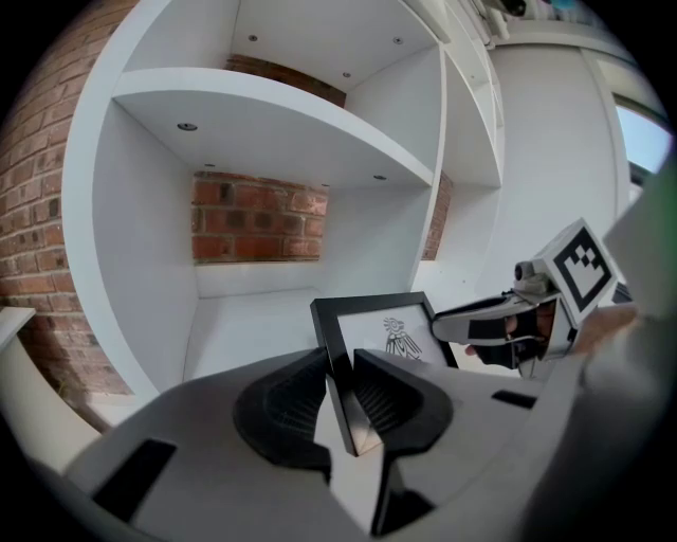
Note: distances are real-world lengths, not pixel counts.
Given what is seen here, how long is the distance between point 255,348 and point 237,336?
0.037 meters

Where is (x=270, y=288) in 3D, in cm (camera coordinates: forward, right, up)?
(33.0, -14.7, -3.8)

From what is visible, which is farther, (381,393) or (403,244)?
(403,244)

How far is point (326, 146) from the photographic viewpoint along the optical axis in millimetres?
109

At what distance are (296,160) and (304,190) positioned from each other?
0.249 meters

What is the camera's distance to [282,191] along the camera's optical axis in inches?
13.81

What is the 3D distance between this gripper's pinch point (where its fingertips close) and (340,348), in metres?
0.007

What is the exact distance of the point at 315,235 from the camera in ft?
1.457

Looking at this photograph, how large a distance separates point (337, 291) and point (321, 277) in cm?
7.2

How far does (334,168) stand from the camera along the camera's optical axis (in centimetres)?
16.5

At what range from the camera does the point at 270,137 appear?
9.6 cm

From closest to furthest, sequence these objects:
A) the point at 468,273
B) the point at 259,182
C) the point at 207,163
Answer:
the point at 207,163, the point at 259,182, the point at 468,273

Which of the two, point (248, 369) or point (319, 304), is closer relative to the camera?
point (248, 369)

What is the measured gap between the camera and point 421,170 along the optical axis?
5.22 inches

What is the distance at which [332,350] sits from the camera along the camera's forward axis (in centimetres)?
10.7

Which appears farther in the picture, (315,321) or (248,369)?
(315,321)

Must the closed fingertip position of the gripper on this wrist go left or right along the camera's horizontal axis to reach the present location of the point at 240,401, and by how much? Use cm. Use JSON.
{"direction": "left", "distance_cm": 4.2}

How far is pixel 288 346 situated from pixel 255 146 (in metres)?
0.234

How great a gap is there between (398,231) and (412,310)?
9.8 cm

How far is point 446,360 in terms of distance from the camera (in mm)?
136

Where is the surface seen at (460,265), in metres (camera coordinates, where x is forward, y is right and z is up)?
(0.677, 0.606, 0.029)

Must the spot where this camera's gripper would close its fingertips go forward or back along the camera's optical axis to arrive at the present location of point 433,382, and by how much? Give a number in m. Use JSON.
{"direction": "back", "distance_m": 0.056}

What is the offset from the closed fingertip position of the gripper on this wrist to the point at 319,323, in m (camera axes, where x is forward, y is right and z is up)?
(0.003, -0.021, 0.015)

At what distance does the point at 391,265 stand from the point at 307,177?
180 millimetres

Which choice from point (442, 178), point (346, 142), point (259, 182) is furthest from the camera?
point (442, 178)

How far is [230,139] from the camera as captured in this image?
0.093 metres

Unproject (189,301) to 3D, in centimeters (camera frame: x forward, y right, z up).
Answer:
(19.6, -23.3, -4.8)
